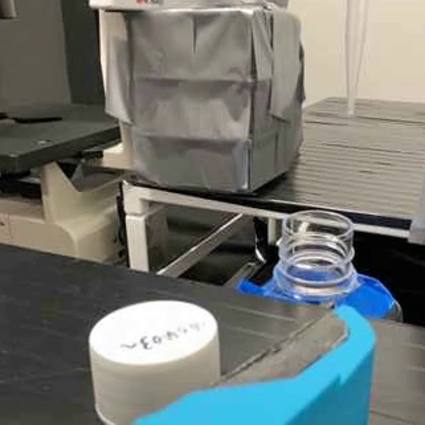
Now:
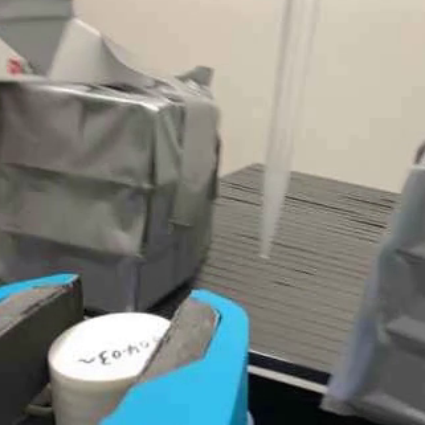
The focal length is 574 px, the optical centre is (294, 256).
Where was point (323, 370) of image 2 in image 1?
[406, 218]
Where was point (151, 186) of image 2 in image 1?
[253, 80]
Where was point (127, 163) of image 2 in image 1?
[233, 62]
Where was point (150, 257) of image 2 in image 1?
[257, 143]
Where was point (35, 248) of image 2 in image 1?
[168, 146]
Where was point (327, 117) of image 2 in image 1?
[396, 42]
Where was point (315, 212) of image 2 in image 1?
[391, 125]
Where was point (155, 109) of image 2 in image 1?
[251, 12]
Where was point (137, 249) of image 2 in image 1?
[246, 135]
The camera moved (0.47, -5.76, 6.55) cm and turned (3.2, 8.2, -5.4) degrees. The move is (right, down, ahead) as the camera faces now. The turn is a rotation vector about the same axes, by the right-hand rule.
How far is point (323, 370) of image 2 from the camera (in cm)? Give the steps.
In image 1: (406, 218)
Lens distortion: small
With the camera's turn undone = (406, 218) rotated by (-3.2, -8.2, 5.4) degrees = (324, 257)
Disparity in y = 257 - 370 = -113 px
Pixels from centre = 257 - 256 = 1 px
Depth = (focal length * move down - pixels from centre * move ahead) / disparity = (574 * (-5.76) - 1 * 6.55) / (-113) = (-3306.24 - 6.55) / (-113) = -3312.79 / (-113) = 29.3 cm
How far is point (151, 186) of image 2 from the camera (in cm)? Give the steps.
In image 1: (253, 80)
Lens distortion: small
With the camera's turn undone = (253, 80) rotated by (-3.2, -8.2, 5.4) degrees = (186, 105)
Disparity in y = 105 - 186 = -81 px
Pixels from centre = 105 - 256 = -151 px
Depth = (focal length * move down - pixels from centre * move ahead) / disparity = (574 * (-5.76) - (-151) * 6.55) / (-81) = (-3306.24 - (-989.05)) / (-81) = -2317.19 / (-81) = 28.6 cm
